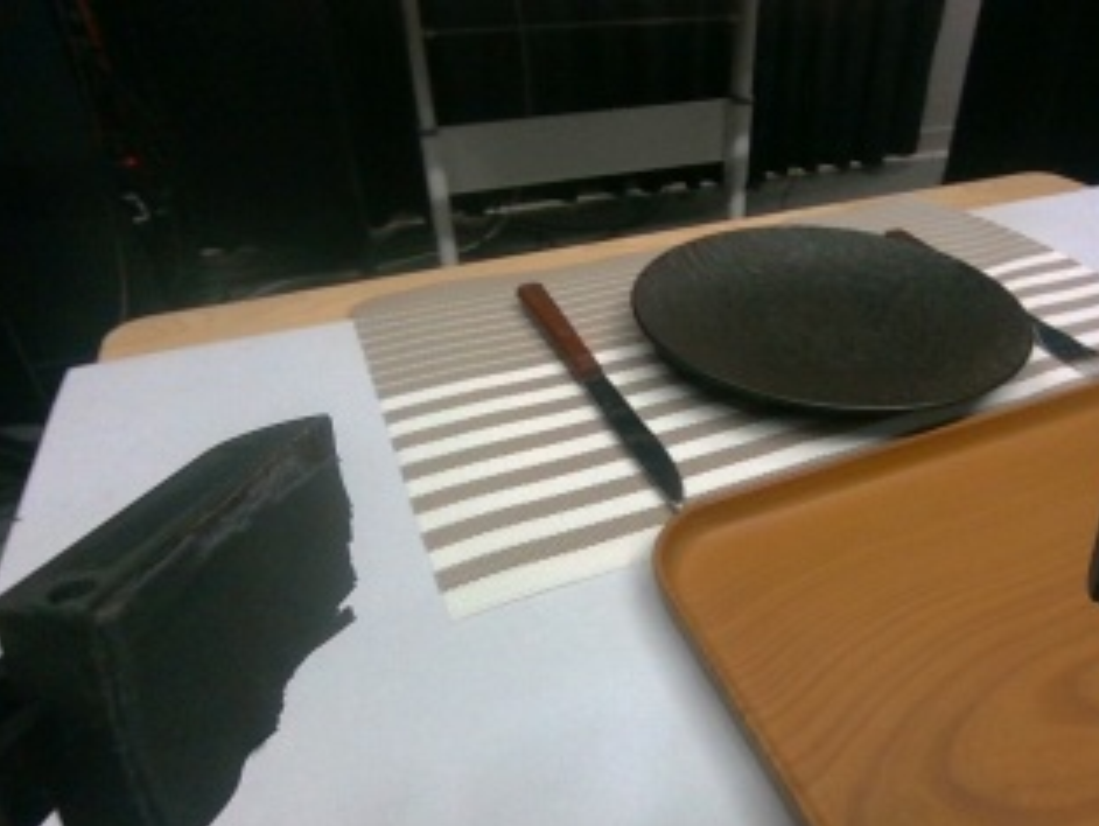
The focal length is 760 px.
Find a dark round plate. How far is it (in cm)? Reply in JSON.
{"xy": [834, 316], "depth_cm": 42.6}
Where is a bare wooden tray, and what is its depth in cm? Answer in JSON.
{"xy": [936, 631], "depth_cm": 25.4}
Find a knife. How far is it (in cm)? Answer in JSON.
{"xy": [600, 386], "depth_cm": 36.9}
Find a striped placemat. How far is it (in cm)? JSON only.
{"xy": [502, 456], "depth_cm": 33.5}
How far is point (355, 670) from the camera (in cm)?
24.5
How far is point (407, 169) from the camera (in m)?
2.09
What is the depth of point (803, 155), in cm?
248.4
